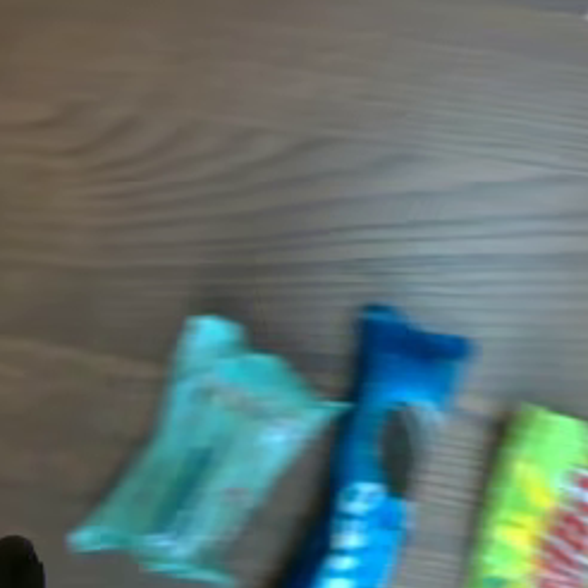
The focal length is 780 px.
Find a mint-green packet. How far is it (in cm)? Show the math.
Pixel: (242, 414)
Edge pixels: (151, 569), (269, 356)
Size in pixels = √((269 − 151)² + (569 − 356)²) = 244 px
True size ≈ 11.4 cm
Depth = focal length × true size ÷ size in pixels = 780 × 11.4 ÷ 244 = 36.4 cm
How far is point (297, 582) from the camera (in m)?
0.367
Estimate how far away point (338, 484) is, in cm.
35.8
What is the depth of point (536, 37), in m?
0.396
